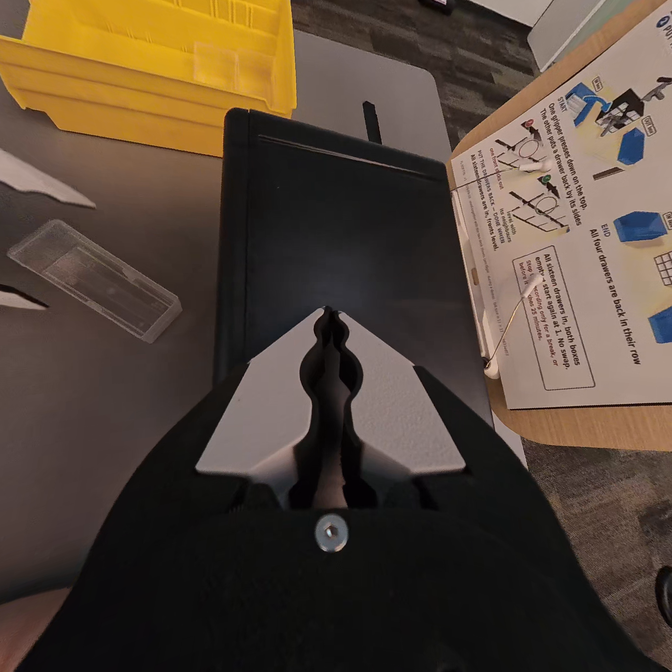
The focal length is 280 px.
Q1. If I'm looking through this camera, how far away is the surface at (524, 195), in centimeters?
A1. Around 27.2 cm

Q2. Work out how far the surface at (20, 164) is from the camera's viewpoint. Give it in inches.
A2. Around 8.1 in

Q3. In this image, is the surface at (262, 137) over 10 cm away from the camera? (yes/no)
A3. Yes

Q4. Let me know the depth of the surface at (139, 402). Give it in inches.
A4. Around 11.8 in

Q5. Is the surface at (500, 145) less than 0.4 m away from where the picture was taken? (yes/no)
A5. Yes

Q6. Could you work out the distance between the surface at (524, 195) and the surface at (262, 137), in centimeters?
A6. Around 24.9 cm

